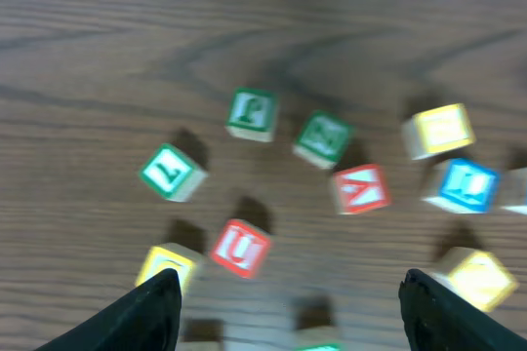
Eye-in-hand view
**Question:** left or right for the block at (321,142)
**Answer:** right

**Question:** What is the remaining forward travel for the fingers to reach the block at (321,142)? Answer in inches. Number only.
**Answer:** 5.5

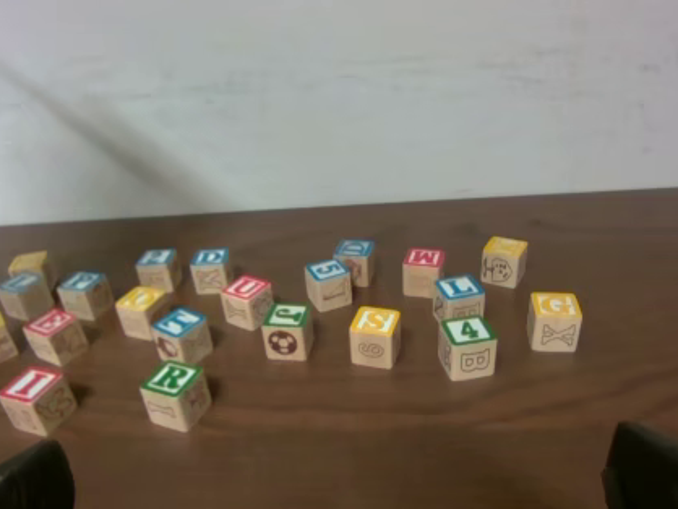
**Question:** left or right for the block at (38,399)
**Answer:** left

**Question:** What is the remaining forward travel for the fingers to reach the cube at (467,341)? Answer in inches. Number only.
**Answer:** 8.8

